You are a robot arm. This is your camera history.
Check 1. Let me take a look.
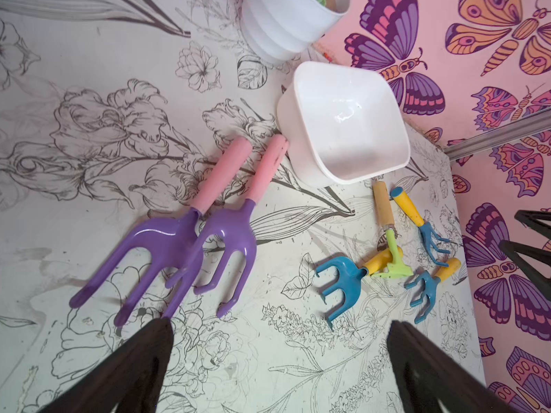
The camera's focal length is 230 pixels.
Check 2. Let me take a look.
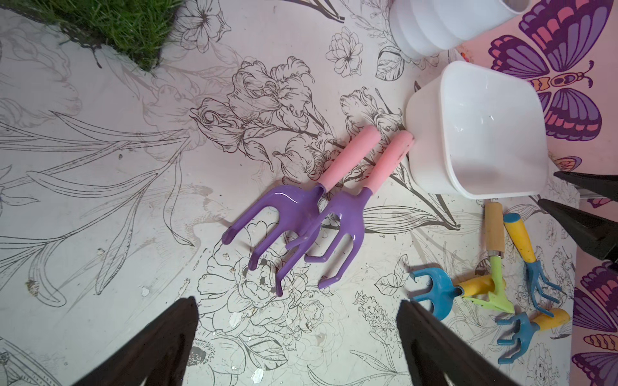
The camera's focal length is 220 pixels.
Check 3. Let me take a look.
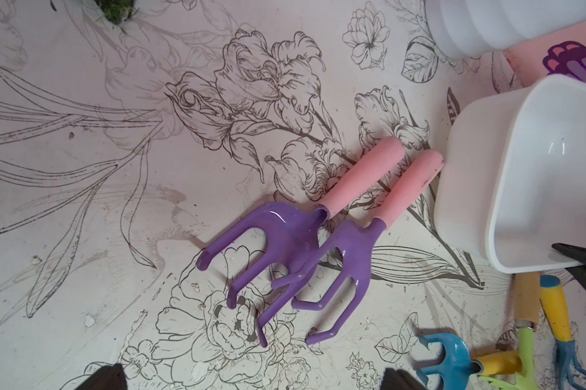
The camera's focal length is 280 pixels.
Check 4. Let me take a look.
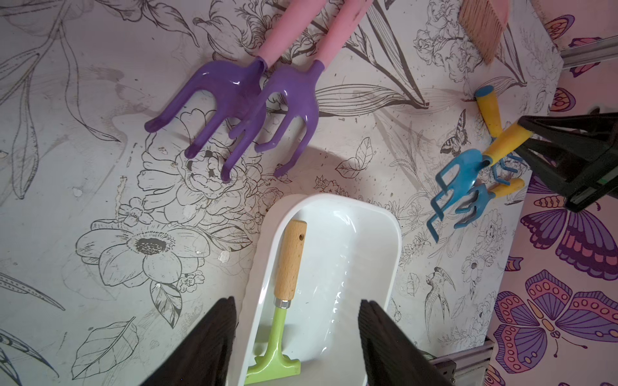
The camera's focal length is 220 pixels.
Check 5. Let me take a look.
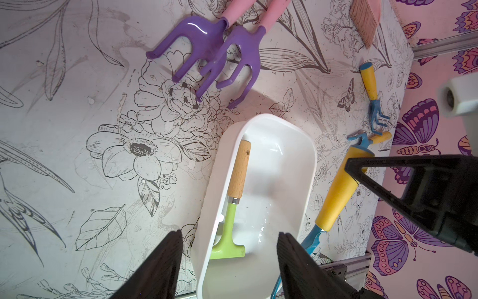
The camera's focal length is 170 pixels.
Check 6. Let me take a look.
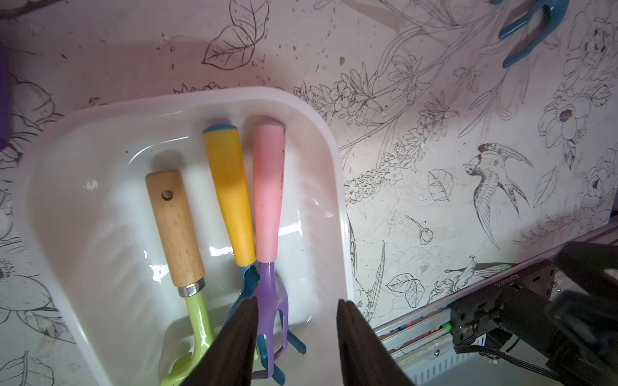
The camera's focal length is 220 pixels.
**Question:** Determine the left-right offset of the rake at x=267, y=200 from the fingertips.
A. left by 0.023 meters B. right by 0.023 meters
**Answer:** A.

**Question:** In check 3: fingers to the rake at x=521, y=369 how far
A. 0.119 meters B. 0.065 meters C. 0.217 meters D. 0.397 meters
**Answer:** D.

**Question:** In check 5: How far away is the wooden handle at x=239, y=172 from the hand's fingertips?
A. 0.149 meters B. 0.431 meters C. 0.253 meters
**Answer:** A.

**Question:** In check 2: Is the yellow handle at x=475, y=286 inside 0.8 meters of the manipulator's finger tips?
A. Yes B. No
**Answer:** A.

